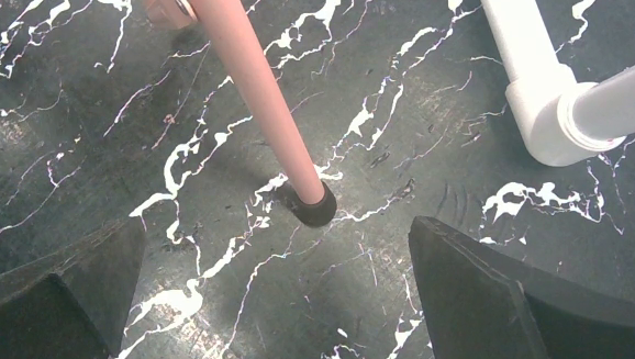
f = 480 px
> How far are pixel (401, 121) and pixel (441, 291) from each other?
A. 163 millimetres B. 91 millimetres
A
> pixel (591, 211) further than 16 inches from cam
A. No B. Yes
A
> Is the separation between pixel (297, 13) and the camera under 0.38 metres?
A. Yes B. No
A
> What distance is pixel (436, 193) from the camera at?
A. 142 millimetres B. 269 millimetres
B
